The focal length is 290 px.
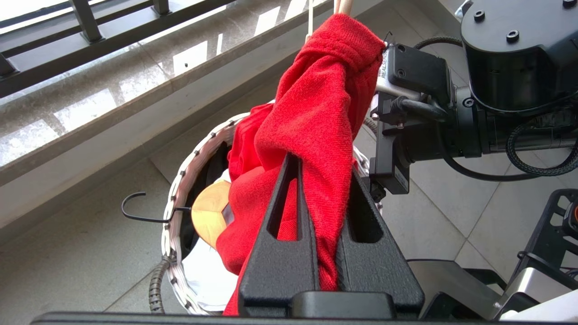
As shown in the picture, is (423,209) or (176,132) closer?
(176,132)

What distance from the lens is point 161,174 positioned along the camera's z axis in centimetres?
77.2

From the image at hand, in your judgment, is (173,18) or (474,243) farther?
(474,243)

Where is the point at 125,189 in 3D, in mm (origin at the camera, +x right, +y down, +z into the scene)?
(-409, 56, 733)

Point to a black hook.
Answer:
[144,219]

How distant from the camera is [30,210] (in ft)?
1.96

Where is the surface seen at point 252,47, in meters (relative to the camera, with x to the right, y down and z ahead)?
(-0.086, -0.280, 0.685)

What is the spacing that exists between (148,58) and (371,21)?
1062 millimetres

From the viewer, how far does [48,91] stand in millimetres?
487

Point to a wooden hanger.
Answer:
(209, 211)

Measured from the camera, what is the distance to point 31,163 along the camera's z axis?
46.8 centimetres

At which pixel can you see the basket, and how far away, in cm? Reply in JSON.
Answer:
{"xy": [174, 194], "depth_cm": 43.5}

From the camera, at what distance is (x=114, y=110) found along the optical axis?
0.51 metres

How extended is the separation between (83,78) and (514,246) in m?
1.38

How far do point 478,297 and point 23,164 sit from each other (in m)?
0.91

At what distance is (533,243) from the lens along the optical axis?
1.692 ft

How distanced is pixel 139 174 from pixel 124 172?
37mm

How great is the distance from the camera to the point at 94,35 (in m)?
0.47

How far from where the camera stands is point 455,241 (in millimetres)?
989

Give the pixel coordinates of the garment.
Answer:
[315, 90]

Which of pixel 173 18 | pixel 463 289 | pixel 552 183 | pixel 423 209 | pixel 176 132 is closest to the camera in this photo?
pixel 173 18
